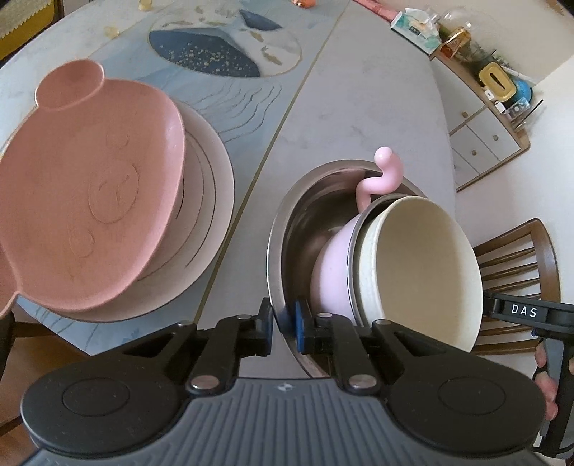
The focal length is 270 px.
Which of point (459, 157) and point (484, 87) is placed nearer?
point (484, 87)

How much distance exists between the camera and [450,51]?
68.5cm

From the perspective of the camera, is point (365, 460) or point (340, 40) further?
point (340, 40)

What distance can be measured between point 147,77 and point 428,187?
412 mm

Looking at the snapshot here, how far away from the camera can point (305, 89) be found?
33.1cm

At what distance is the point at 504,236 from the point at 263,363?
100.6 cm

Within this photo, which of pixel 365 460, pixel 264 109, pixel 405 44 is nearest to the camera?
pixel 365 460

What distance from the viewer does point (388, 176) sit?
0.574 ft

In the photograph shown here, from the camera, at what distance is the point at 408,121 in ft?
1.329

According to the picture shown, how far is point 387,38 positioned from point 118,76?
0.710 metres

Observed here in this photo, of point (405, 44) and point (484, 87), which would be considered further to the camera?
point (484, 87)

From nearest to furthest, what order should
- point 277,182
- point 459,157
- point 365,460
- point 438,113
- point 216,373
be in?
point 365,460, point 216,373, point 277,182, point 438,113, point 459,157

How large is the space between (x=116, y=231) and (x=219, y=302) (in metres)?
0.098

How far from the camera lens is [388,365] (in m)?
0.072

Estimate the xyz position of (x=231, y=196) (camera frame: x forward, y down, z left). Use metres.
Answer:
(0.201, -0.032, 0.040)

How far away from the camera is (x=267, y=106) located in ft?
0.966

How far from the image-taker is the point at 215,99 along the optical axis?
10.68 inches

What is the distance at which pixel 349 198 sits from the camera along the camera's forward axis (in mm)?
191

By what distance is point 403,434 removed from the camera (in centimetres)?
4.0

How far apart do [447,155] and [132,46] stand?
1.824 ft

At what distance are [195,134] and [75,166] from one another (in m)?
0.112

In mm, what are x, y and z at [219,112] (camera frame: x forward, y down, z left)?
(267, -140, 71)

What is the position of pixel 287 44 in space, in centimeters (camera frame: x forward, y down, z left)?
(36.5, -32.5, -0.6)
